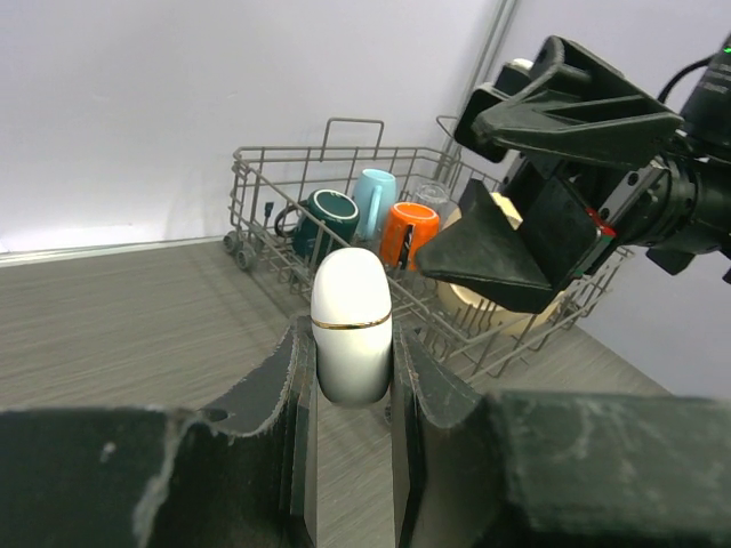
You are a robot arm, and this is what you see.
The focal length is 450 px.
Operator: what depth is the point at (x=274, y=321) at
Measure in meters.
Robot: 0.598
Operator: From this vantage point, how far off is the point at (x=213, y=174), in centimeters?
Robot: 69.1
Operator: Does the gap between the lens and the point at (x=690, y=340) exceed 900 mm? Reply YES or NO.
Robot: NO
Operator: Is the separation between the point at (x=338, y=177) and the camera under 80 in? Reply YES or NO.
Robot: YES
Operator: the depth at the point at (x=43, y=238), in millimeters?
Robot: 596
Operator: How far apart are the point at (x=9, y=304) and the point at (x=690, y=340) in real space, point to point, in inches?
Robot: 37.6
